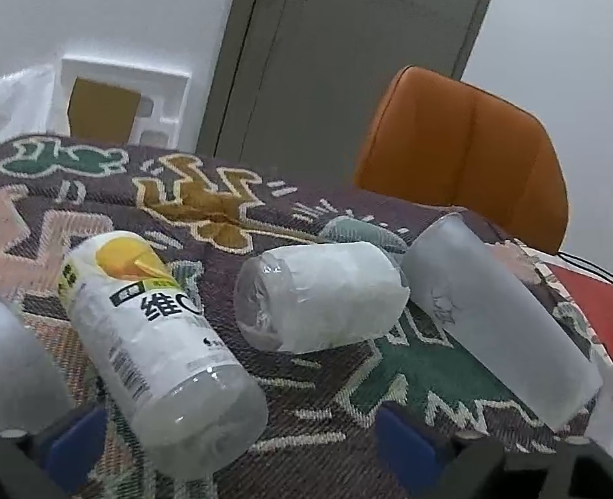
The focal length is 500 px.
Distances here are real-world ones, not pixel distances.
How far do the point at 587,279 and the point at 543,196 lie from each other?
25.3 cm

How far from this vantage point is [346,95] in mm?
1690

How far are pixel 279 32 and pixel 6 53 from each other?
0.924 meters

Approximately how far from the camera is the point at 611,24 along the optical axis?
3.350ft

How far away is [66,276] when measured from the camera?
0.231 m

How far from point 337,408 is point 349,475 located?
4.5cm

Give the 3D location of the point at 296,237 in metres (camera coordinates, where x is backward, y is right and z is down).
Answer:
(-0.432, -0.009, -0.010)

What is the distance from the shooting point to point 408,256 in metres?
0.372

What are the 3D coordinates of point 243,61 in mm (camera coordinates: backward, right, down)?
(-1561, -194, -628)

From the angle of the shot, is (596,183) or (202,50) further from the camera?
(202,50)

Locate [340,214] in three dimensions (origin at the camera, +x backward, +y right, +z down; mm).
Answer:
(-497, 34, -35)

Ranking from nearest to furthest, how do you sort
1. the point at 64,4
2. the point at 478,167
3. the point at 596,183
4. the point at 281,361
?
the point at 281,361, the point at 478,167, the point at 596,183, the point at 64,4

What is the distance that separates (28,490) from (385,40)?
1.754 metres

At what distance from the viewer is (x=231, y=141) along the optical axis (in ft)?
5.566

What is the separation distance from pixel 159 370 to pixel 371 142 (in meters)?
0.602

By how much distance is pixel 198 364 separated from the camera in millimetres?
201

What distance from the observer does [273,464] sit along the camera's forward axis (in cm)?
23.3

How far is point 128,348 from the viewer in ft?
0.663

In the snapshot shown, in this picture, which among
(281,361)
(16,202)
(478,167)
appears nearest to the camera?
(281,361)

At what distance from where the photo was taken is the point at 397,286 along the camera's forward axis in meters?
0.313

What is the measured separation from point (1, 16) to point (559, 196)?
5.453 ft

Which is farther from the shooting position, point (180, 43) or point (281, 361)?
point (180, 43)

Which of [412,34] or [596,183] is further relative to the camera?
[412,34]
